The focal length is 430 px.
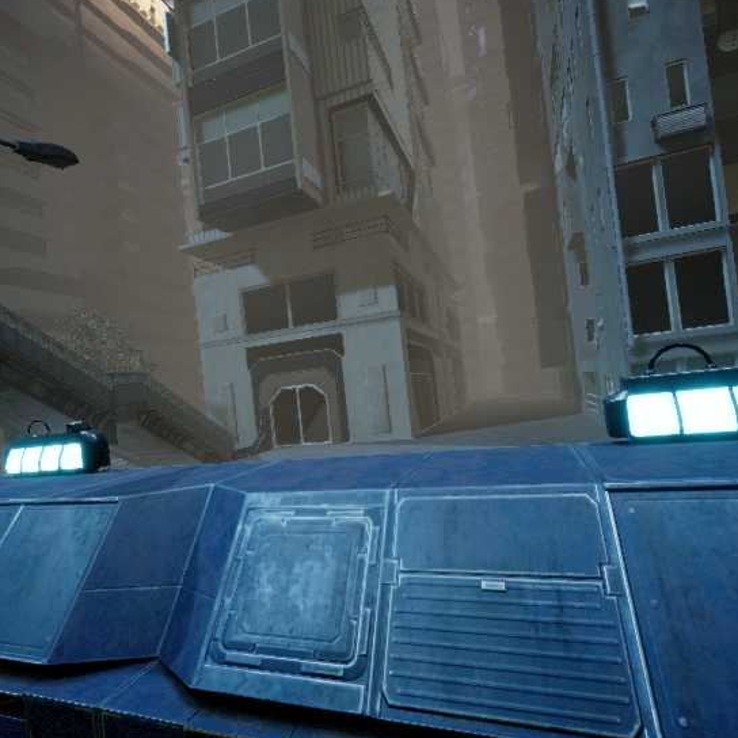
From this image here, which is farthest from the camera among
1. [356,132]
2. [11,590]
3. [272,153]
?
[356,132]

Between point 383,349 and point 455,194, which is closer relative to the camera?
point 383,349

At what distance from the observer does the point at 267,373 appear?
78.1ft

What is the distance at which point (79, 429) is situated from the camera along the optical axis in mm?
4364

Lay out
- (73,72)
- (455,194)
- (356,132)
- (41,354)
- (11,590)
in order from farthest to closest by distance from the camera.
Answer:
(455,194) > (73,72) > (356,132) > (41,354) > (11,590)

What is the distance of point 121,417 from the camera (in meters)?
16.6

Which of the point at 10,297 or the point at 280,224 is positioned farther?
the point at 10,297

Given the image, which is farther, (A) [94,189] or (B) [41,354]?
(A) [94,189]

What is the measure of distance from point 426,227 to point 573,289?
12.9 m

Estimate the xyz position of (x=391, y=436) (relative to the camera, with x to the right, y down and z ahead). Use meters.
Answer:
(1.11, 3.34, 21.34)

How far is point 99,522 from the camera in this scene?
8.92ft

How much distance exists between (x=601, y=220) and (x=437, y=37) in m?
82.9

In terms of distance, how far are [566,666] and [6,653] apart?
2.89m

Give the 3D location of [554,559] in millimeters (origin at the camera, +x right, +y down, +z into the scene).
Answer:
(759, 783, 1757)

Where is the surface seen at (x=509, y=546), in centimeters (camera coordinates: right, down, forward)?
(60, 76, 185)

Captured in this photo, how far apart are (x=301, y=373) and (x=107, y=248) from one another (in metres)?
31.8

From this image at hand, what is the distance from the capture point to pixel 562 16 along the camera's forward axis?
56.8 feet

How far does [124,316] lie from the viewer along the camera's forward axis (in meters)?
39.3

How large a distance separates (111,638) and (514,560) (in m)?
2.20

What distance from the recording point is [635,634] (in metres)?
1.53

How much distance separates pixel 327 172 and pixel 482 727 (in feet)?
79.8

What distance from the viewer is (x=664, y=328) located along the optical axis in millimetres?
13127

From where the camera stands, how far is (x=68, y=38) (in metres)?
37.3
